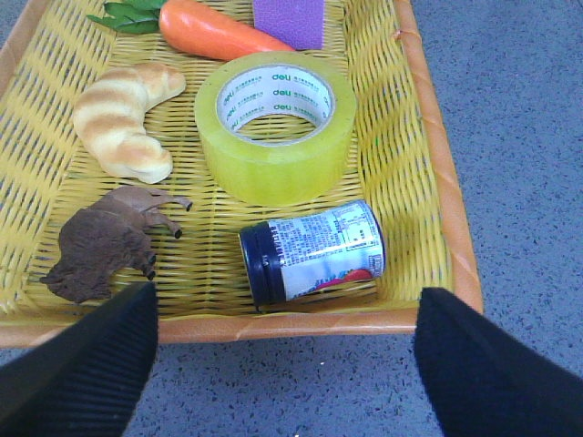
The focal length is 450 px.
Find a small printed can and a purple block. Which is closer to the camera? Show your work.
Small printed can: at (296, 257), depth ~ 24.6 cm
Purple block: at (294, 22), depth ~ 38.8 cm
Comparison: 24.6 < 38.8
Closer to the camera: small printed can
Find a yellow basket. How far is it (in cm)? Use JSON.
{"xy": [56, 52], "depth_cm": 34.0}
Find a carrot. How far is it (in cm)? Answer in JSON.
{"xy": [193, 27], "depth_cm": 38.1}
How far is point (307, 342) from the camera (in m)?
0.279
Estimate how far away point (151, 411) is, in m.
0.257
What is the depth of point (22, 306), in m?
0.263
